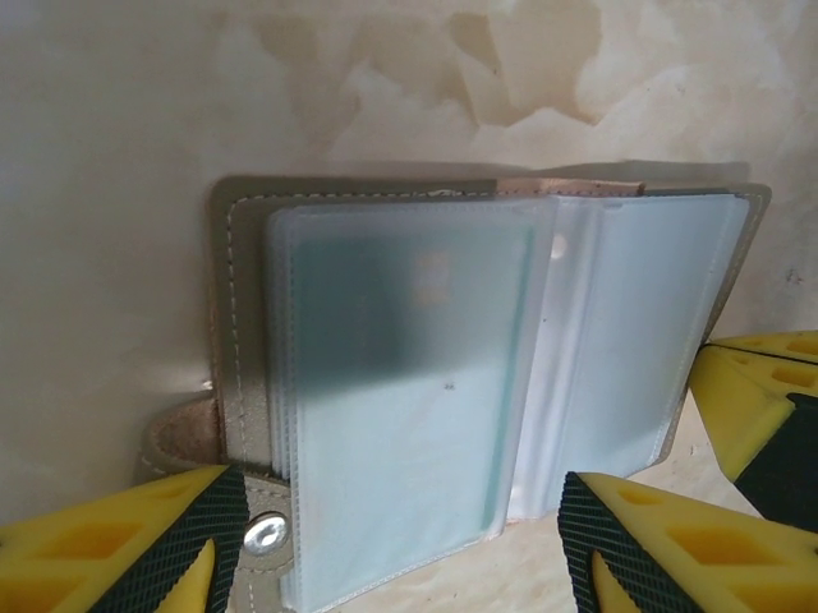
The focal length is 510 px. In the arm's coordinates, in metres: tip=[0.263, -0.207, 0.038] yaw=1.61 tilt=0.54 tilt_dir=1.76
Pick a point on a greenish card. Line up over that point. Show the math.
Greenish card: pixel (398, 370)
Going straight down, the gripper lands at: (364, 446)
Error right in the picture ≈ 0.008 m
Error up in the picture ≈ 0.017 m
Picture right, in the arm's axes = (cos(yaw), sin(yaw)) = (cos(1.61), sin(1.61)) = (-0.039, 0.999)
Picture up, in the arm's axes = (-sin(yaw), cos(yaw)) = (-0.999, -0.039)
Move = error right × picture right + error up × picture up = 0.008 × (-0.039, 0.999) + 0.017 × (-0.999, -0.039) = (-0.017, 0.007) m
New position = tip + move = (0.263, -0.207) + (-0.017, 0.007) = (0.246, -0.200) m
Distance to move = √((-0.017)² + 0.007²) = 0.018 m
Lined up to begin with (within 0.02 m)? 0.018 < 0.02, so yes
